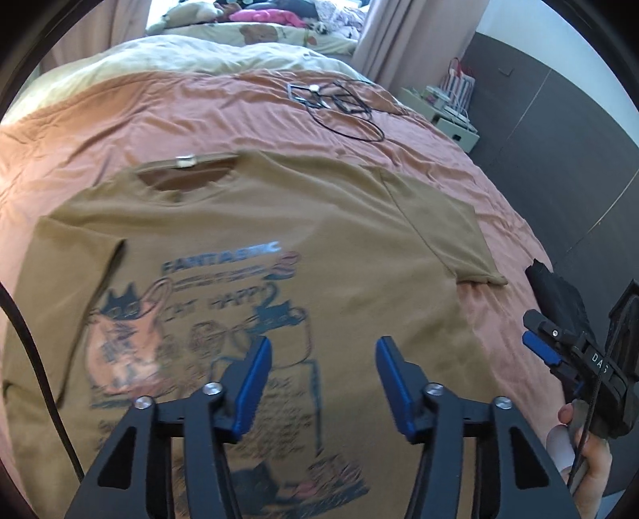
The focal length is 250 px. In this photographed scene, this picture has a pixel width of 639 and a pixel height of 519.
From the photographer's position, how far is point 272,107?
1.367 feet

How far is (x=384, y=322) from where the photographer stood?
0.690 feet

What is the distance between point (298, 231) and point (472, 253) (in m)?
0.247

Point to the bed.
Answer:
(80, 119)

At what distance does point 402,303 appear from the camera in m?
0.225

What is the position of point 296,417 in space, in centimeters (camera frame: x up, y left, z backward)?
(-9.9, 1.7, -15.2)

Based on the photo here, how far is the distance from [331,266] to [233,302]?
95 mm

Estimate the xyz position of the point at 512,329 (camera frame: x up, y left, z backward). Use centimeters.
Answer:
(-7.2, -25.6, -25.2)

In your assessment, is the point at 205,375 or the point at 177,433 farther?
the point at 205,375

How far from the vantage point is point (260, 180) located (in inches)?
11.07

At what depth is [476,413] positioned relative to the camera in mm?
63

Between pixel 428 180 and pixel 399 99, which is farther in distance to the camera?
pixel 399 99

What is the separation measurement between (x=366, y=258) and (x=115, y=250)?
258mm

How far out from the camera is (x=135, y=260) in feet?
0.605

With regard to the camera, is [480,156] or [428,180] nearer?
[428,180]

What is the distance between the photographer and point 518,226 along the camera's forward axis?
0.435 m

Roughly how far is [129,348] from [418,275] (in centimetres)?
28.0

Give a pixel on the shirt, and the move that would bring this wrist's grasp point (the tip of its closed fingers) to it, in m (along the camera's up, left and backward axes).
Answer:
[280,223], offset (0.089, 0.041, -0.117)

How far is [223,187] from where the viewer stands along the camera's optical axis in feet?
0.856
